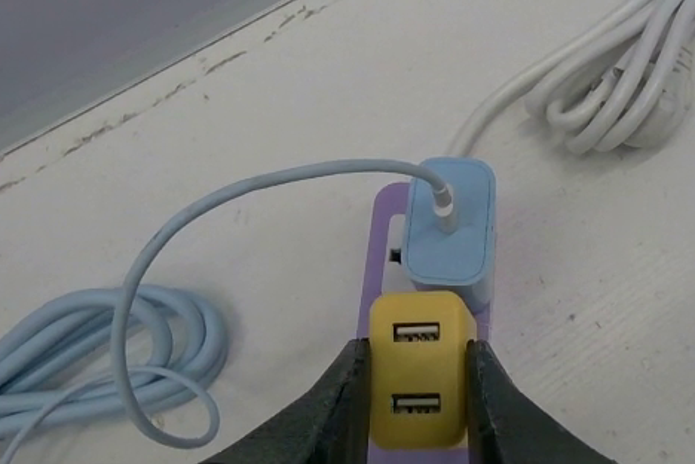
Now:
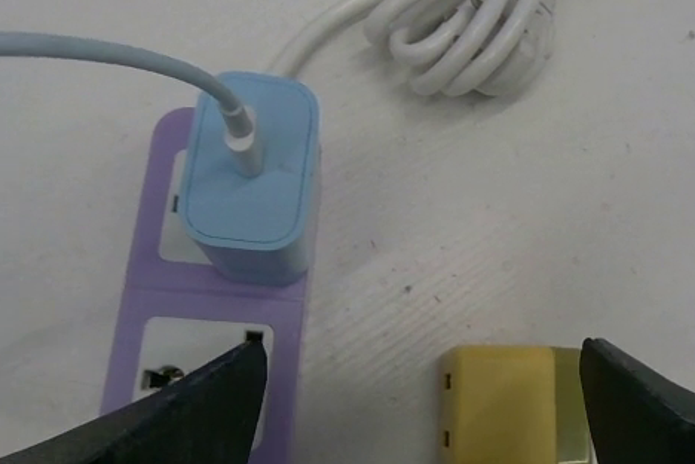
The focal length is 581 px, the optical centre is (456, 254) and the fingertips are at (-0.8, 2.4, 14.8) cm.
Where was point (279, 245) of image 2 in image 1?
[472, 282]
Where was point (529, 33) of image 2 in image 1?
[667, 91]
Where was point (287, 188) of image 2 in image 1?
[475, 239]
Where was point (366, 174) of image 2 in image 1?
[532, 223]
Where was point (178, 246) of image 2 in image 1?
[395, 285]
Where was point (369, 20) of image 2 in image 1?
[529, 96]
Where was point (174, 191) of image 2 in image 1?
[393, 245]
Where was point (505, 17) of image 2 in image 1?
[645, 80]
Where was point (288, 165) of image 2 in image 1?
[475, 223]
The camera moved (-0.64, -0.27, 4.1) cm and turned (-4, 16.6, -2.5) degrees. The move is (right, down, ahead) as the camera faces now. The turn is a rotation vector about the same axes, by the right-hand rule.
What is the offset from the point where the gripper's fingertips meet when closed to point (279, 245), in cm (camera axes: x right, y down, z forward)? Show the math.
Match in image 1: (472, 282)
Lens distortion: small
Without the rotation = (472, 282) rotated by (4, -16.6, 2.5) degrees = (300, 238)
Disparity in x = 300 − 279 = 21 px
Pixels from centre = 300 − 456 = -156 px
Depth = (focal length × move right − pixels from centre × move ahead) ÷ disparity = (581 × (-0.64) − (-156) × 4.1) ÷ 21 = (-371.84 − (-639.6)) ÷ 21 = 267.76 ÷ 21 = 12.8 cm
Right of the camera = (x − centre x) × depth ÷ focal length = (279 − 456) × 12.8 ÷ 581 = -3.9 cm
Down from the camera = (y − centre y) × depth ÷ focal length = (245 − 254) × 12.8 ÷ 581 = -0.2 cm
From the fingertips = (right, down, depth) − fingertips = (-3.9, -0.2, 12.8) − (-0.8, 2.4, 14.8) = (-3.1, -2.6, -2.0) cm
Would the fingertips close on that exact spot? no
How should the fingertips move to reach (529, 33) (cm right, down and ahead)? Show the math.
Match in image 1: (667, 91)
Lens distortion: small
Without the rotation = (667, 91) rotated by (4, -16.6, 2.5) degrees = (500, 63)
Disparity in y = 63 − 33 = 30 px
Pixels from centre = 63 − 254 = -191 px
Depth = (focal length × move down − pixels from centre × move ahead) ÷ disparity = (581 × (-0.27) − (-191) × 4.1) ÷ 30 = (-156.87 − (-783.1)) ÷ 30 = 626.23 ÷ 30 = 20.9 cm
Right of the camera = (x − centre x) × depth ÷ focal length = (529 − 456) × 20.9 ÷ 581 = 2.6 cm
Down from the camera = (y − centre y) × depth ÷ focal length = (33 − 254) × 20.9 ÷ 581 = -7.9 cm
From the fingertips = (right, down, depth) − fingertips = (2.6, -7.9, 20.9) − (-0.8, 2.4, 14.8) = (3.4, -10.3, 6.1) cm
Would the fingertips close on that exact spot? no
